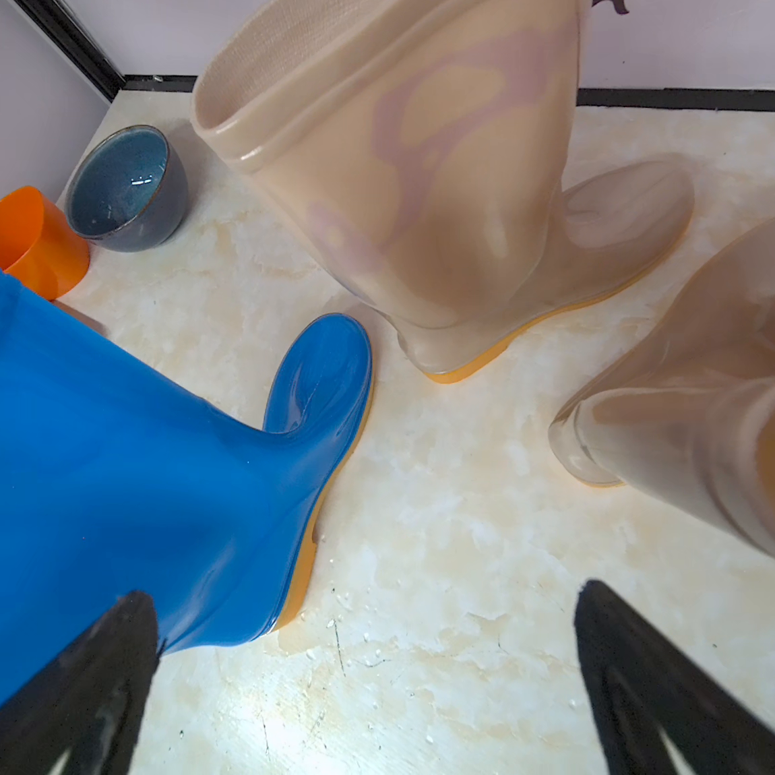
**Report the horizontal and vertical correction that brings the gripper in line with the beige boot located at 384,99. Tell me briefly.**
Approximately 0.005 m right and 0.092 m up.

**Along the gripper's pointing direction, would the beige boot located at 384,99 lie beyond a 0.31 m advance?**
nope

